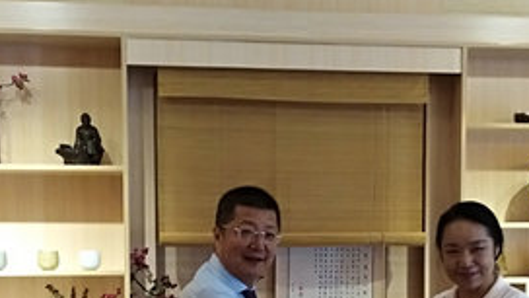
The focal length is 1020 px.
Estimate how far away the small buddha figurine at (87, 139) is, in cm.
390.8
